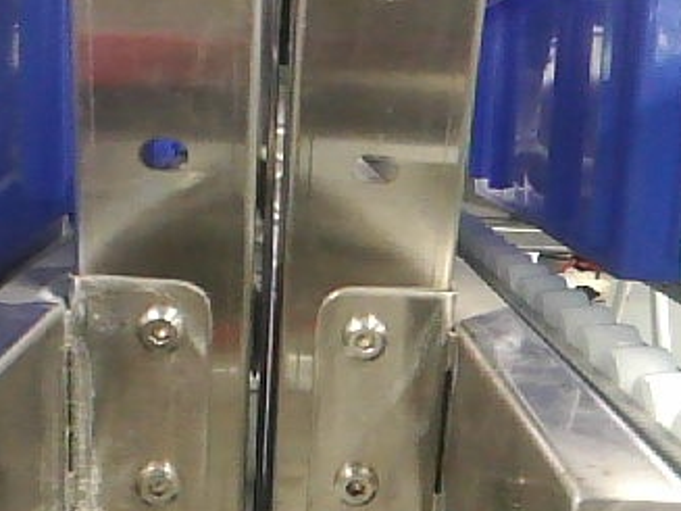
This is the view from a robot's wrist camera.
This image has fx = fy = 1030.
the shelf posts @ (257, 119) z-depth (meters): 0.263
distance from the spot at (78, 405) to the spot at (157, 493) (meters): 0.033
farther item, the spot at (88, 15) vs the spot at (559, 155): spot at (559, 155)
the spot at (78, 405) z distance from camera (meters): 0.282
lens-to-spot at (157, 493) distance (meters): 0.283
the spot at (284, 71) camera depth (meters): 0.264
